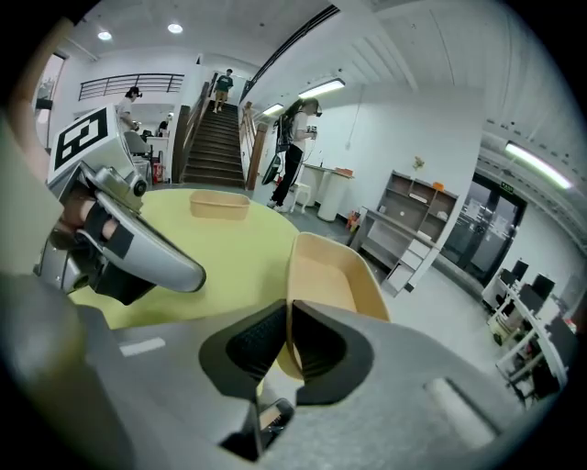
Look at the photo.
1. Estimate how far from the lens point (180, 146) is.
161.8 centimeters
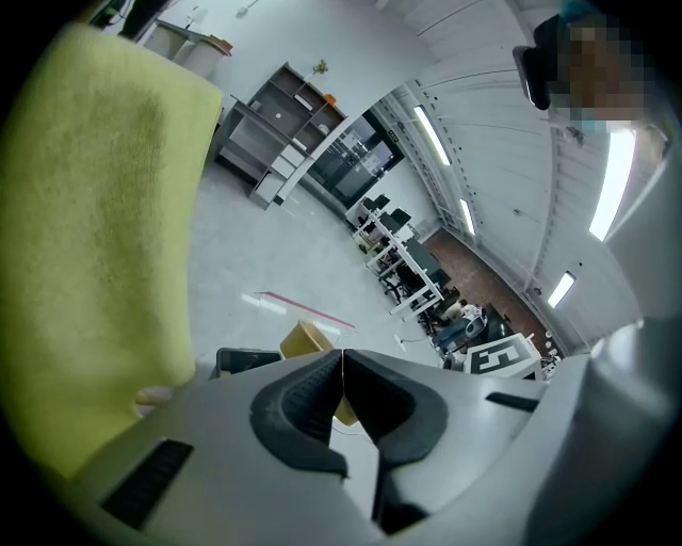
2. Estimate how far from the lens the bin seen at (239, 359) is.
37.2 centimeters
